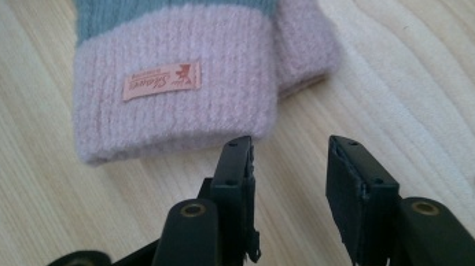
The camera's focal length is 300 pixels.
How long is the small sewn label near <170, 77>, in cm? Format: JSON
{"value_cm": 2.8}

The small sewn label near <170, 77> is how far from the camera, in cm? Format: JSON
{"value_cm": 10.6}

